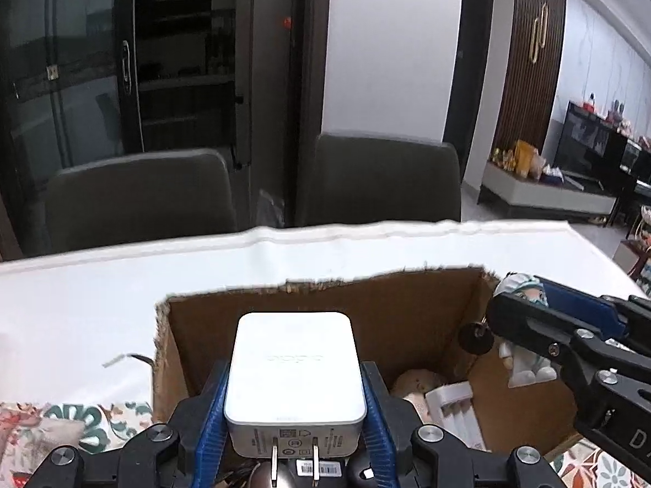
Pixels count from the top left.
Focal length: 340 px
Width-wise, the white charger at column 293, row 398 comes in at 4.2 cm.
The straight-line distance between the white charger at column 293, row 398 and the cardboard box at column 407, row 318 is 17.0 cm.
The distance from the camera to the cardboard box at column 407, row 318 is 24.3 cm.
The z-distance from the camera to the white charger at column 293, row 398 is 9.6 cm.
